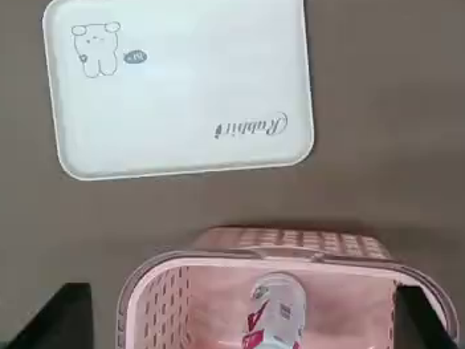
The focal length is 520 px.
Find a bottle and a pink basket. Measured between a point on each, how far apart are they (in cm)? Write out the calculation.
Bottle: pixel (273, 336), depth ≈ 46.5 cm
Pink basket: pixel (184, 300), depth ≈ 59.8 cm
Offset in the image plane ≈ 10.4 cm
Depth offset = 59.8 - 46.5 = 13.3 cm
Distance = √(offset in the image plane² + depth offset²) = √(10.4² + 13.3²) = 16.9 cm
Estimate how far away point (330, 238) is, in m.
0.56
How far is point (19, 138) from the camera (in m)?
0.63
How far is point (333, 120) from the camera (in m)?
0.60
